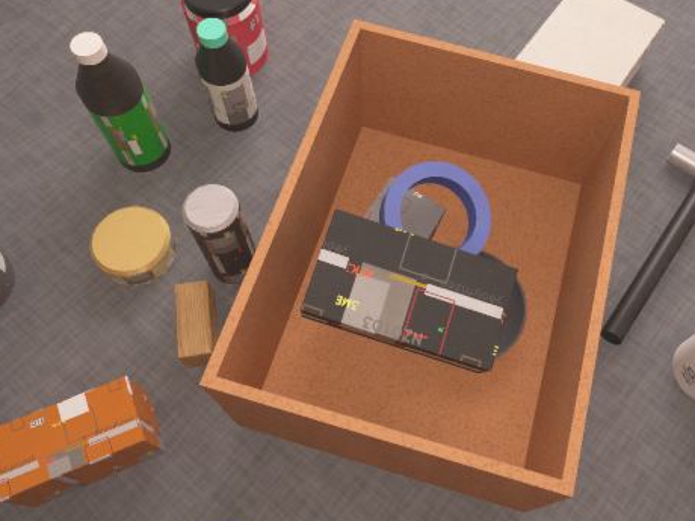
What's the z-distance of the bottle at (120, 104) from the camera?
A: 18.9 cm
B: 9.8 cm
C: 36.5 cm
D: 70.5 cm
D
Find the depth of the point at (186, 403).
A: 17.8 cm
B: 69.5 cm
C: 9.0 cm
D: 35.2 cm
B
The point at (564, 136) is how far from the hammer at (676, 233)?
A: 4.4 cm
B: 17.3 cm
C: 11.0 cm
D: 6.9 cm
B
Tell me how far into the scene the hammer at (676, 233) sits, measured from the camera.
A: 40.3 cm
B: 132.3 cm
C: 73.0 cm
C
